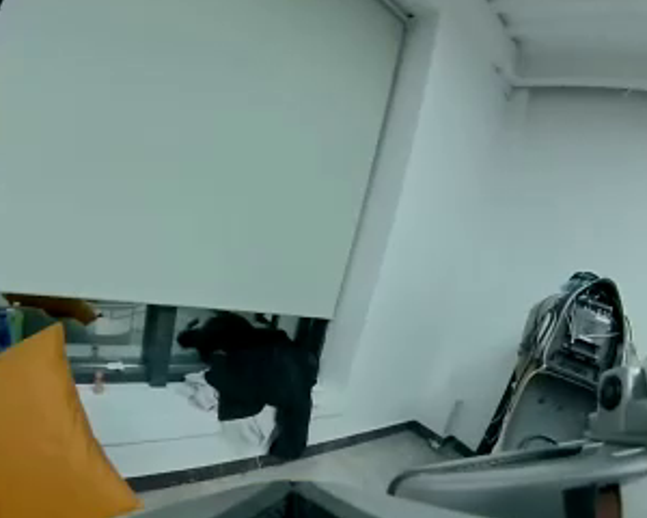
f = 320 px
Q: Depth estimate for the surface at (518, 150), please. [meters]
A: 2.093 meters, roughly.
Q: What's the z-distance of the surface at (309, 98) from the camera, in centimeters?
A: About 145.8 centimeters from the camera.
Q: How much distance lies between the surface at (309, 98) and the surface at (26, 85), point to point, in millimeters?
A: My estimate is 1115 millimeters.
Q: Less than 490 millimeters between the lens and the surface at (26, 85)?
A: Nope
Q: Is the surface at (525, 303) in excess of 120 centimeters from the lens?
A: Yep
